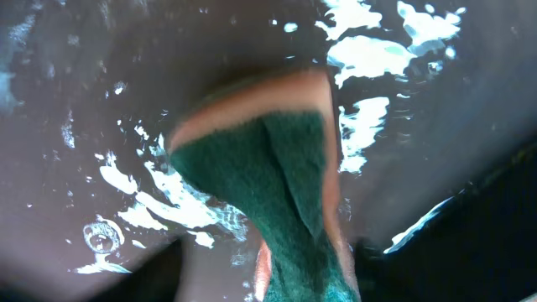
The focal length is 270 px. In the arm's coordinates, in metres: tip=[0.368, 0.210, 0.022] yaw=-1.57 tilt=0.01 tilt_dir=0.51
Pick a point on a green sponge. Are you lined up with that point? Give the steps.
Green sponge: pixel (268, 193)
Where the gripper would land: (265, 248)
Error right in the image ≈ 0.001 m
Error up in the image ≈ 0.023 m
Image right, in the arm's axes = (cos(yaw), sin(yaw)) = (cos(-1.57), sin(-1.57)) = (0.001, -1.000)
Image up, in the arm's axes = (-sin(yaw), cos(yaw)) = (1.000, 0.001)
Move = error right * image right + error up * image up = 0.001 * (0.001, -1.000) + 0.023 * (1.000, 0.001) = (0.023, -0.001) m
Goal = tip + move = (0.368, 0.210) + (0.023, -0.001) = (0.391, 0.209) m
Distance to move = sqrt(0.023^2 + (-0.001)^2) = 0.023 m
Lined up (within 0.02 m)? 0.023 >= 0.02, so no
